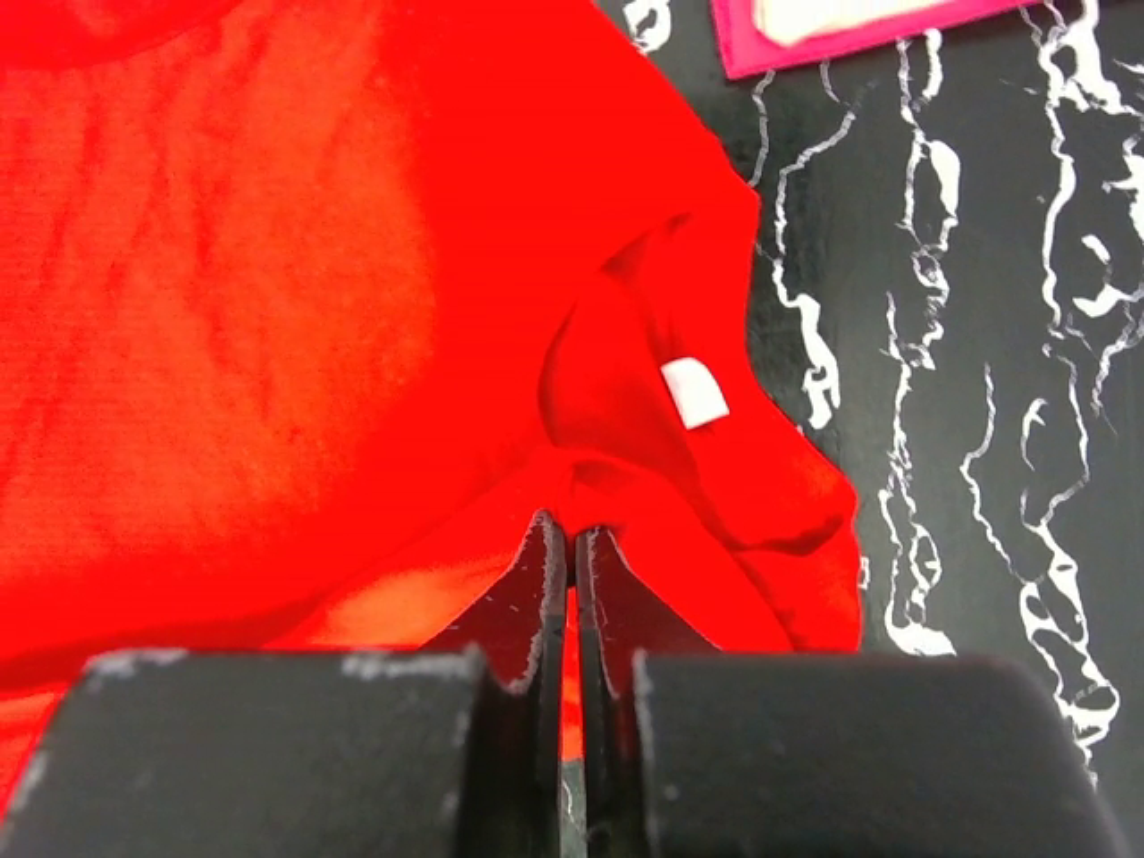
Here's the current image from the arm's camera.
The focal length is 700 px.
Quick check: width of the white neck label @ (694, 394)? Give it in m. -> 0.017 meters
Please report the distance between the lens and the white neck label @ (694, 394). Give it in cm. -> 26.3 centimeters
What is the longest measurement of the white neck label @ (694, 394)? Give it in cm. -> 2.6 centimeters
